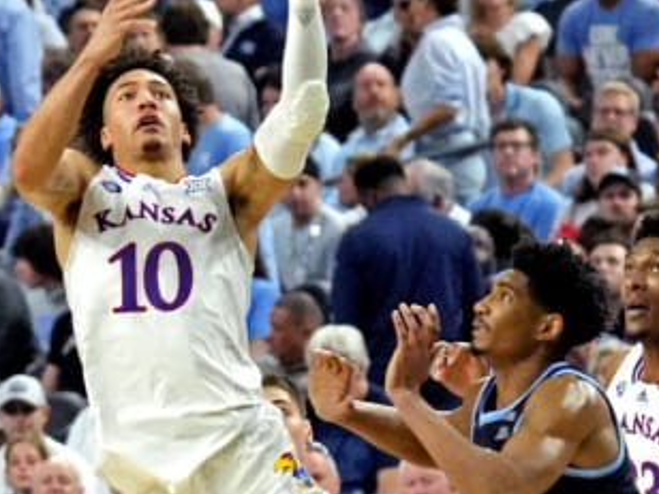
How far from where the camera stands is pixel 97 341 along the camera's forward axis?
588 inches

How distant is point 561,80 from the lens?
1083 inches

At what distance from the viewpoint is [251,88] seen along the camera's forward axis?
1049 inches

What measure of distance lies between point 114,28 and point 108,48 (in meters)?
0.07

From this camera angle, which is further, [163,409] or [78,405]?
[78,405]

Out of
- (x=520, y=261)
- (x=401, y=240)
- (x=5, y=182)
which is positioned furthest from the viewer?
(x=5, y=182)

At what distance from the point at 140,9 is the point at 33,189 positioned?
0.86 meters

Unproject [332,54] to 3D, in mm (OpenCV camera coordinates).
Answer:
(18, -1058, 28107)

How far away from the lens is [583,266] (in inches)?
564

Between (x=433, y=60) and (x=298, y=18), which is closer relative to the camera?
(x=298, y=18)

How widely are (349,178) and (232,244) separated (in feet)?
33.1

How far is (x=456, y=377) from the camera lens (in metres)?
14.9

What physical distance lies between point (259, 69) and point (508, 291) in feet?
46.3

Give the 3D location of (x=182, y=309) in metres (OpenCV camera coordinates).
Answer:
(-0.42, 0.18, 14.83)

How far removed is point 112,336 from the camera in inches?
586

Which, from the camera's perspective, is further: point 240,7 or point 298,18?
point 240,7

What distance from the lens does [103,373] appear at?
48.9ft

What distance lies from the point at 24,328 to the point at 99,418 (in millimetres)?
9779

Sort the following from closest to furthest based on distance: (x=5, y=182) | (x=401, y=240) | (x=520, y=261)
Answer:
(x=520, y=261) → (x=401, y=240) → (x=5, y=182)

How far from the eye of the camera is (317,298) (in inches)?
955

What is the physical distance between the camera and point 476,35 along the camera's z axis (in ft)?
87.8

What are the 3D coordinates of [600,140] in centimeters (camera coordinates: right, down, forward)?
(127, -50, 2403)

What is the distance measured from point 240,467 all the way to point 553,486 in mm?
1370
